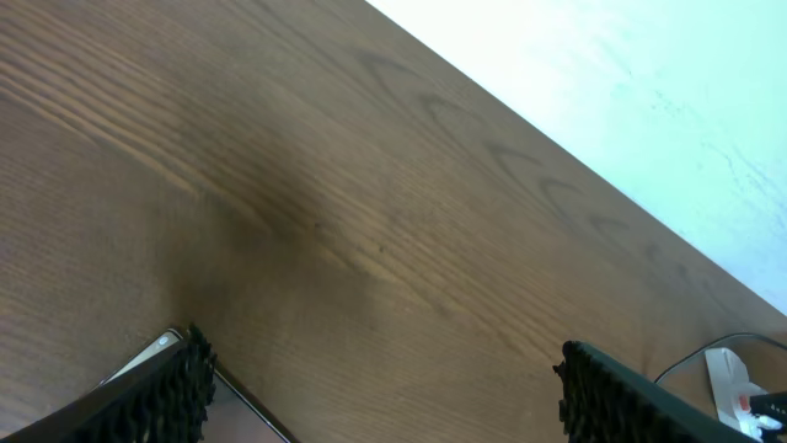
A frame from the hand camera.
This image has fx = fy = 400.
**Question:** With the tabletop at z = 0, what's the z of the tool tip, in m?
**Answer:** 0.215

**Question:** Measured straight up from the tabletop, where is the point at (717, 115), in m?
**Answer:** 0.171

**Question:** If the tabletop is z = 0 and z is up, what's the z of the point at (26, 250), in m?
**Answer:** 0.000

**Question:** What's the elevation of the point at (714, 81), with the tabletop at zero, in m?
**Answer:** 0.194

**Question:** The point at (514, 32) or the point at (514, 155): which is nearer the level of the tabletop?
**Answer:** point at (514, 155)

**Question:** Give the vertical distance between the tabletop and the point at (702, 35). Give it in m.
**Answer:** 0.215

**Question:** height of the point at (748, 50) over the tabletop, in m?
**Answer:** 0.235

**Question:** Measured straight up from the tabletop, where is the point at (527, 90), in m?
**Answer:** 0.034

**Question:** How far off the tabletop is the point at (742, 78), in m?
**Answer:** 0.214

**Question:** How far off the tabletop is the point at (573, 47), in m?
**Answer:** 0.115

